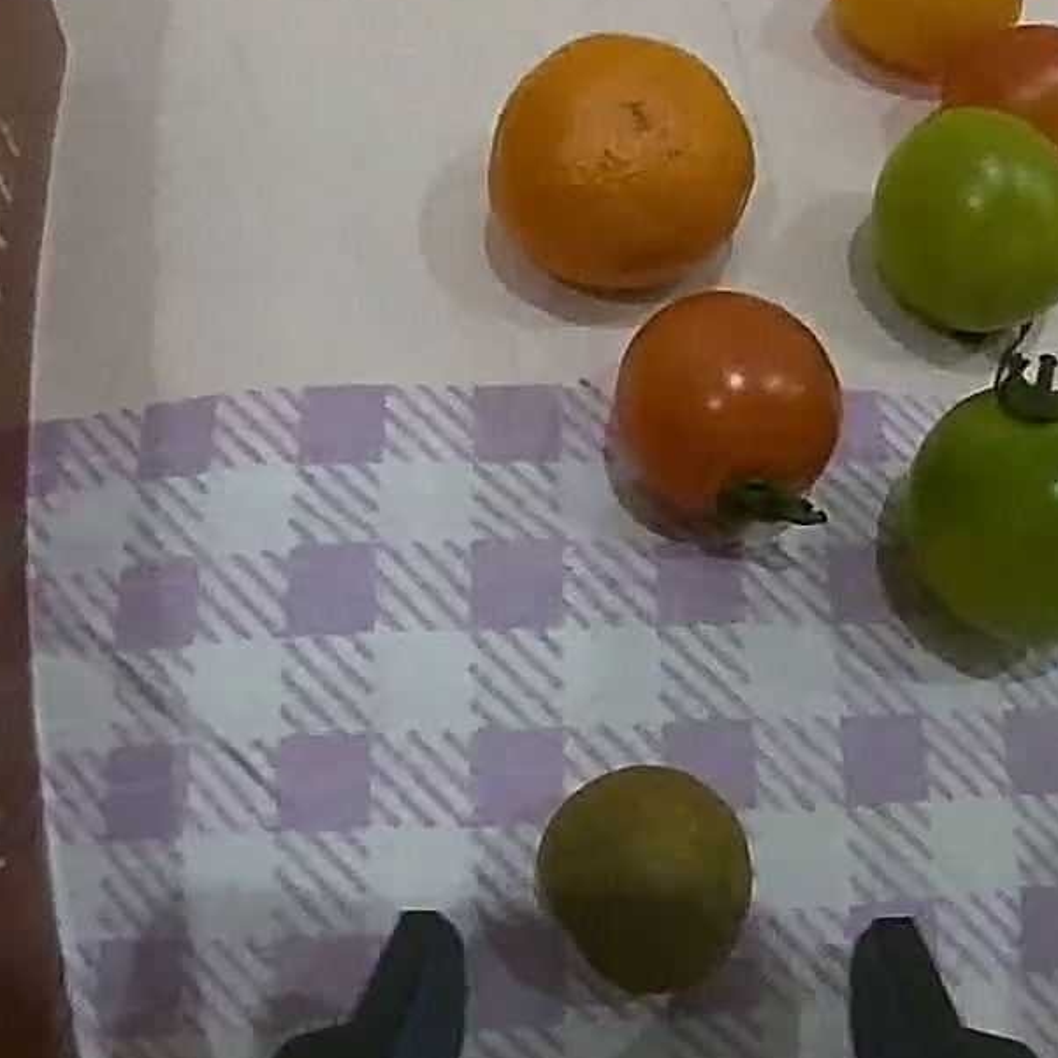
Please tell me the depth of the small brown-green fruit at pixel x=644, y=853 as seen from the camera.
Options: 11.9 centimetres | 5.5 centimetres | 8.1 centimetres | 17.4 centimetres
11.9 centimetres
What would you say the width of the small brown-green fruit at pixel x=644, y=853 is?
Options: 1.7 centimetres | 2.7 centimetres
2.7 centimetres
